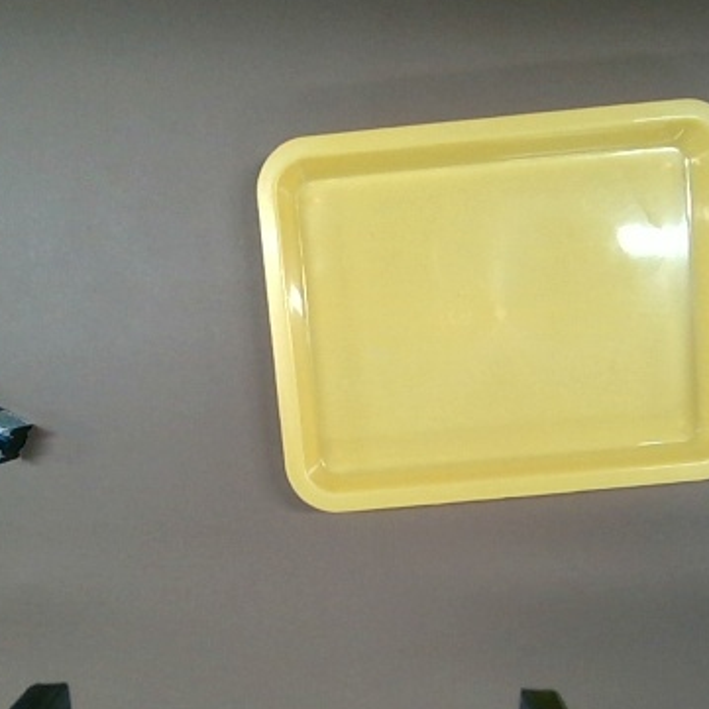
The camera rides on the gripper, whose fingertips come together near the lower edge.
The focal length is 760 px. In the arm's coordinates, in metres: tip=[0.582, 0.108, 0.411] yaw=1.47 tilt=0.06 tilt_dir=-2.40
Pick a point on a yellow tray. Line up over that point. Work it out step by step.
Yellow tray: at (507, 297)
Going straight down, the gripper lands at: (357, 466)
Offset right in the picture ≈ 0.112 m
Offset up in the picture ≈ 0.124 m
Picture right, in the arm's axes = (cos(yaw), sin(yaw)) = (cos(1.47), sin(1.47)) = (0.101, 0.995)
Picture up, in the arm's axes = (-sin(yaw), cos(yaw)) = (-0.995, 0.101)
Move = offset right × picture right + offset up × picture up = 0.112 × (0.101, 0.995) + 0.124 × (-0.995, 0.101) = (-0.112, 0.124) m
New position = tip + move = (0.582, 0.108) + (-0.112, 0.124) = (0.470, 0.232) m
Length of the move = √((-0.112)² + 0.124²) = 0.167 m
Lined up already (within 0.02 m)? 0.167 ≥ 0.02, so no
